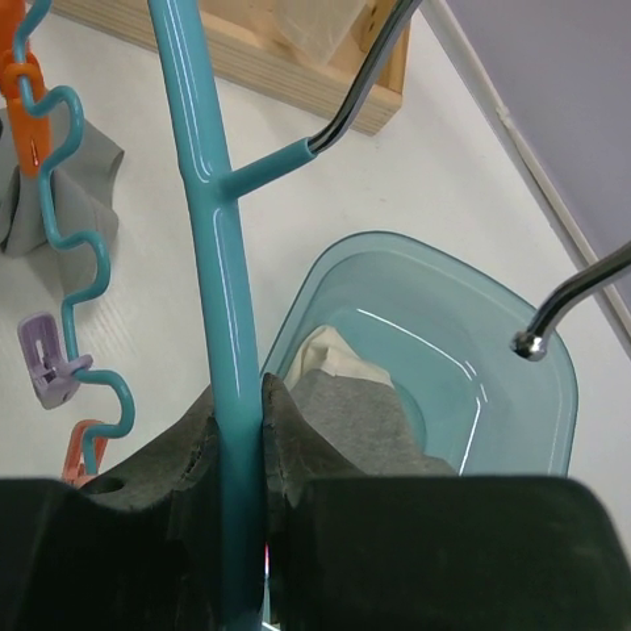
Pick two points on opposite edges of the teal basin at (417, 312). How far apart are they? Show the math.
True size ≈ 24.8 cm
Edges: (302, 285), (573, 425)
Size in pixels = √((573 − 302)² + (425 − 285)²) = 305 px
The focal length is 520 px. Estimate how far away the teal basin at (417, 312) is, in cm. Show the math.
Distance from the camera = focal length × true size / size in pixels = 520 × 24.8 / 305 = 42.3 cm
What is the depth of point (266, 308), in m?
0.454
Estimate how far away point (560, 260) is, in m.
0.584
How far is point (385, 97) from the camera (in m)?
0.490
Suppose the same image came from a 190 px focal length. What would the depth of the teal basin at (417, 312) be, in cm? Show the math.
Distance from the camera = focal length × true size / size in pixels = 190 × 24.8 / 305 = 15.4 cm
